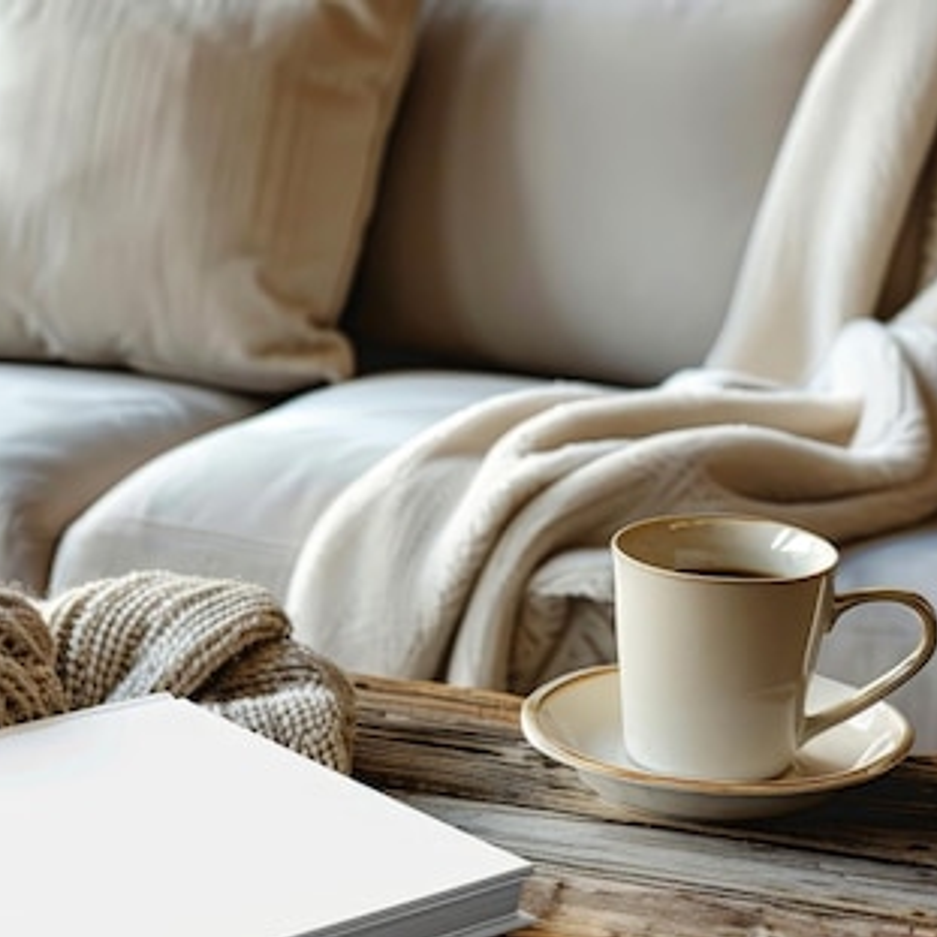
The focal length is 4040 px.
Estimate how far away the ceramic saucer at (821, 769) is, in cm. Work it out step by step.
Edges: (518, 722), (912, 745)
True size ≈ 15.9 cm
Size in pixels = √((912 - 518)² + (745 - 722)²) = 395 px
Distance from the camera = focal length × true size / size in pixels = 4040 × 15.9 / 395 = 162.6 cm
